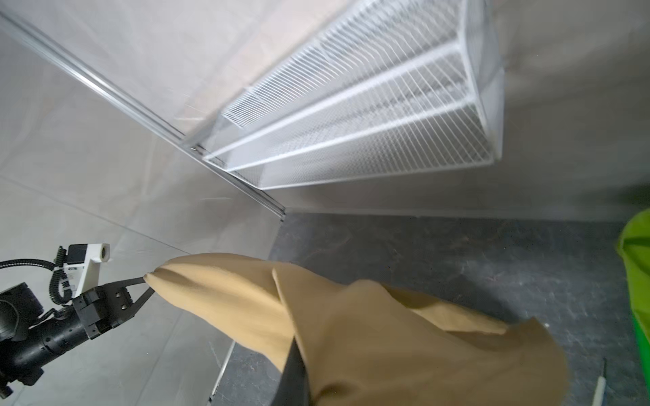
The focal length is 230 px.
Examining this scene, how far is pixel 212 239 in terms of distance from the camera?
79.2 centimetres

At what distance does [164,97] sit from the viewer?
0.550 meters

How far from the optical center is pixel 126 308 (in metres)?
0.384

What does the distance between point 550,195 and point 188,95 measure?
71.0 cm

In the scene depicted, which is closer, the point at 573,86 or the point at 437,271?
the point at 573,86

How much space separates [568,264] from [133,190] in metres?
0.949

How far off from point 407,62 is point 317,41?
0.155 m

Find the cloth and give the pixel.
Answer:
[387, 334]

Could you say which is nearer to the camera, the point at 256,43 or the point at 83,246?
the point at 256,43

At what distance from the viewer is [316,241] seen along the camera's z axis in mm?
727

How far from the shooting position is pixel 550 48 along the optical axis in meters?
0.218

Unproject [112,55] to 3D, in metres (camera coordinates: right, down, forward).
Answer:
(-0.419, -0.291, 0.478)

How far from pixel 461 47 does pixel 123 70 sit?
66.8 cm

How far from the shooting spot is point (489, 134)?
17.9cm

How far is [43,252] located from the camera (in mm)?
531

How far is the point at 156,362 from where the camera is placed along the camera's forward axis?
2.246 ft

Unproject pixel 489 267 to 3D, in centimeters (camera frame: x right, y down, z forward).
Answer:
(31.8, 10.9, 40.7)

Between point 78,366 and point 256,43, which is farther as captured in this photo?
point 78,366
